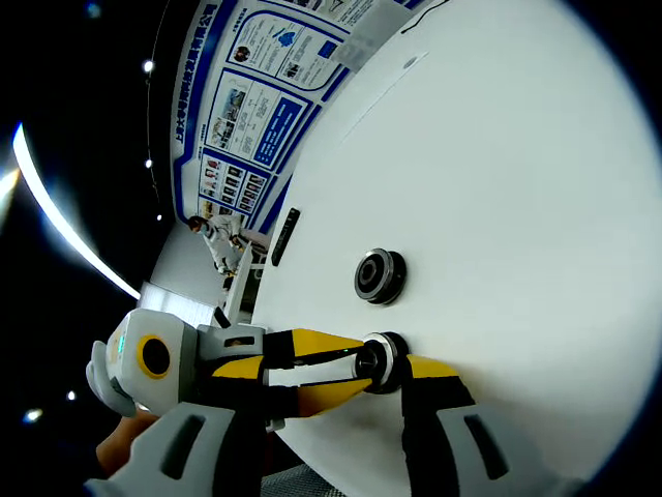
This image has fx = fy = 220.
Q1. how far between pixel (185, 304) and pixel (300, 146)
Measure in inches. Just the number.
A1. 137.9

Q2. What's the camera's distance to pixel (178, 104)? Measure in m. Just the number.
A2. 1.647

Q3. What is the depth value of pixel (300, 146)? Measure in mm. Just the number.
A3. 2361

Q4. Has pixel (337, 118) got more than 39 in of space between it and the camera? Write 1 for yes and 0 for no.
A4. 0

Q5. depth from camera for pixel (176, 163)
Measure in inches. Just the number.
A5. 98.0

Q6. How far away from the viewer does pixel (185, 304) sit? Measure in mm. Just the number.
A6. 3431

